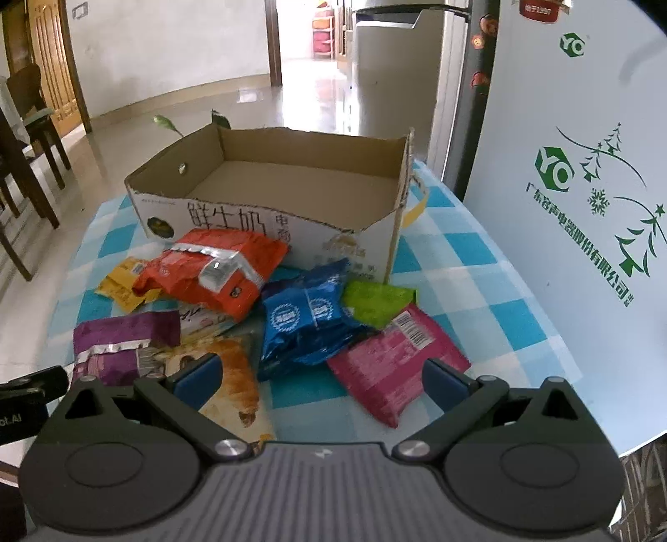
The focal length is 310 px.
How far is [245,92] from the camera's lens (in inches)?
78.97

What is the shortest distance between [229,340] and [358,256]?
12.2 cm

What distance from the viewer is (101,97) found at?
1.741 m

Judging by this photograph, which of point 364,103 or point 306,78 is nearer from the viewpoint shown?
point 364,103

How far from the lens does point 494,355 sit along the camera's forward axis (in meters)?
0.242

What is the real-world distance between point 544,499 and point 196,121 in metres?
2.047

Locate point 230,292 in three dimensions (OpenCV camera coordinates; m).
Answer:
(-0.064, 0.005, 0.204)

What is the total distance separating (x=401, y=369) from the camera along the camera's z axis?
20.4 centimetres

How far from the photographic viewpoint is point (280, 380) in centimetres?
22.3

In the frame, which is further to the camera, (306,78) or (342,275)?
(306,78)

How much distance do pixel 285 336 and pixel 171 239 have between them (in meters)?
0.201

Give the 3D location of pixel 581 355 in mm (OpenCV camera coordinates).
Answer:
(319, 86, 279)

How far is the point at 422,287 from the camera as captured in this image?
0.293 m

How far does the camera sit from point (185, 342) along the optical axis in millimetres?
237

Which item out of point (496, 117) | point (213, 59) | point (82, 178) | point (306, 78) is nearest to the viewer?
point (496, 117)

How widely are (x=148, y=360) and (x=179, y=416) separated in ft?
0.529

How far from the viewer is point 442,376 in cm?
10.4

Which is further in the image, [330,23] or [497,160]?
[330,23]

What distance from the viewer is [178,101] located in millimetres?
1970

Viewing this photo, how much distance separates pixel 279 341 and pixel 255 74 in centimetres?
251.4

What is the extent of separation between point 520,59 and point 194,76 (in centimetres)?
245.2

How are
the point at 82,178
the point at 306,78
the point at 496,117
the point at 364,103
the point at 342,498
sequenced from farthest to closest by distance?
the point at 306,78, the point at 82,178, the point at 364,103, the point at 496,117, the point at 342,498

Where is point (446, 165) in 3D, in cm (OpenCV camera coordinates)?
(23.1, -22.7, 52.3)
